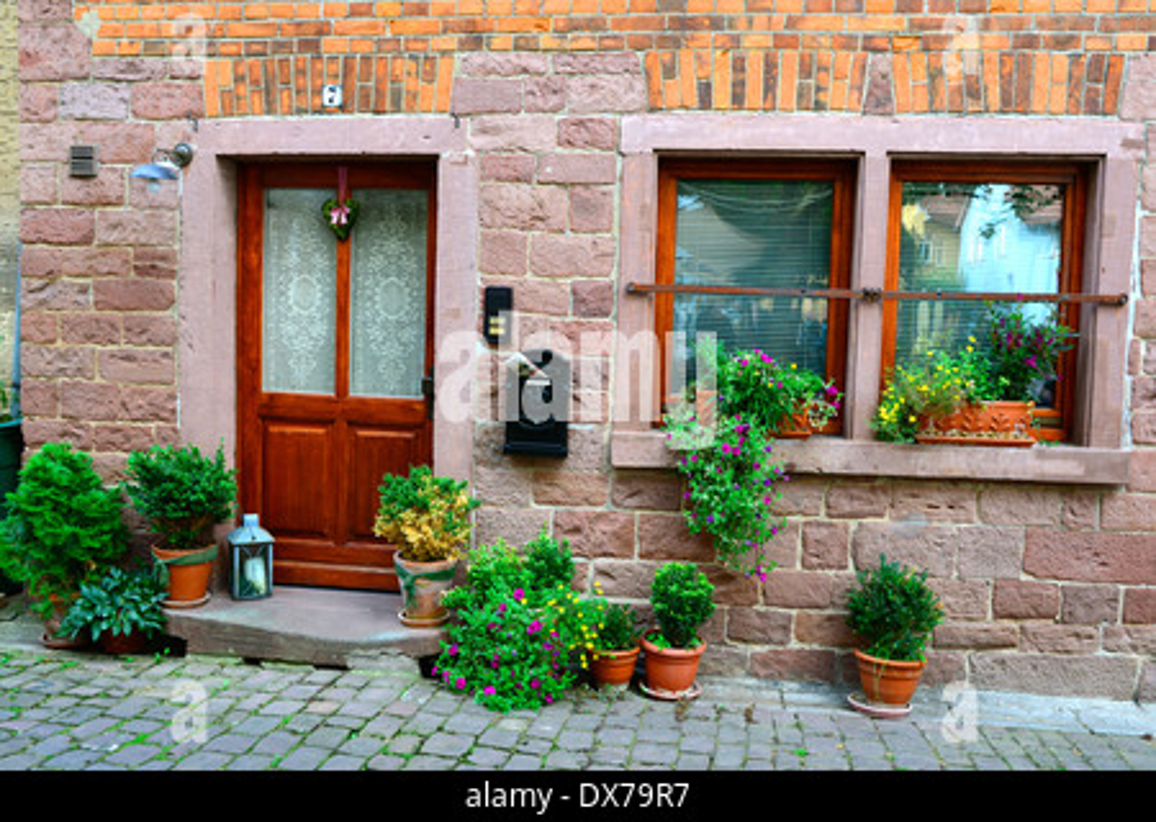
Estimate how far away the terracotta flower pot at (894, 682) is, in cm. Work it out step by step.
Edge pixels: (856, 665), (925, 665)
Real size ≈ 32.8 cm
Apparent size = 925 − 856 = 69 px
Focal length ≈ 940 px
Distance = focal length × real size / apparent size = 940 × 32.8 / 69 = 446.8 cm
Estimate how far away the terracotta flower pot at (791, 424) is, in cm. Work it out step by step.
Edge pixels: (775, 432), (813, 432)
Real size ≈ 18.8 cm
Apparent size = 813 − 775 = 38 px
Distance = focal length × real size / apparent size = 940 × 18.8 / 38 = 465.1 cm
